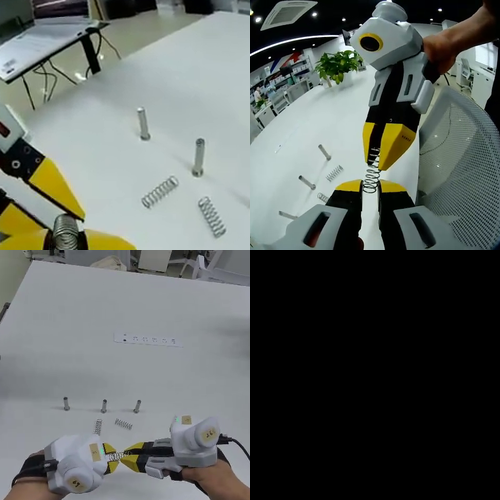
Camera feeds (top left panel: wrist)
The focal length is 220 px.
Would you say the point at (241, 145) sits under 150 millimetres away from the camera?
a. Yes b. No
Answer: b
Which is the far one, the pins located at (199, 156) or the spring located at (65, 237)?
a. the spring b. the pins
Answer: b
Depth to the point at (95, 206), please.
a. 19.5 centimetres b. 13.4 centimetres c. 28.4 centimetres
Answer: c
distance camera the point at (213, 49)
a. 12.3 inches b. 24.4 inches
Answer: b
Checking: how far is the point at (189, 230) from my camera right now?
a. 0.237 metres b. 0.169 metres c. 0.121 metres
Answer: a
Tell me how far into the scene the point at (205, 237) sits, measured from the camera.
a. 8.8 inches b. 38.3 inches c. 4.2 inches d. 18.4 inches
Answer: a
